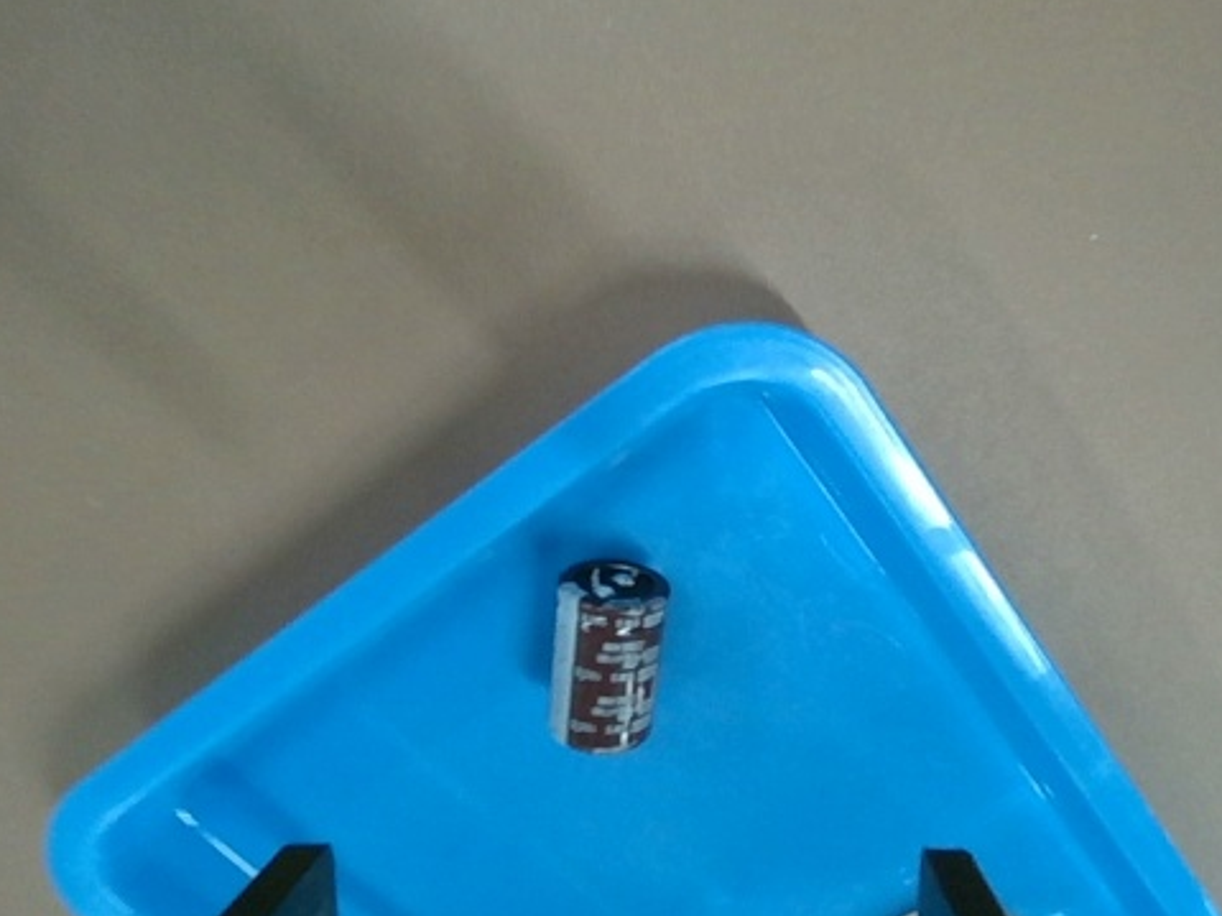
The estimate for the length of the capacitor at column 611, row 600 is 2.0 inches.
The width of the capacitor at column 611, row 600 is 1.1 inches.
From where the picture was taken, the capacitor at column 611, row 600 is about 10.0 inches away.
